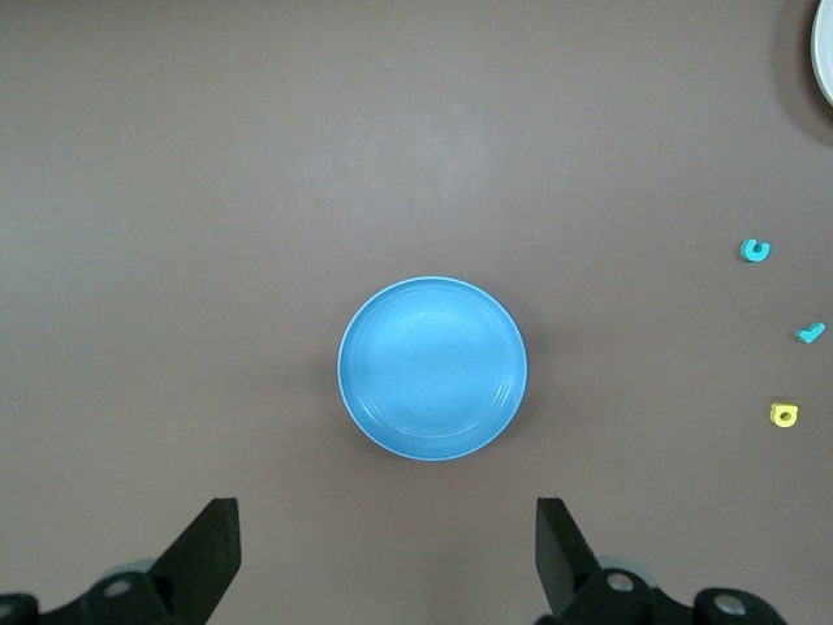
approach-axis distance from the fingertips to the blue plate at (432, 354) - 381mm
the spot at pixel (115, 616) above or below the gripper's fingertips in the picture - below
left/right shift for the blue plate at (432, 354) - right by 23mm
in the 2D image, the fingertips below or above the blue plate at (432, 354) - below
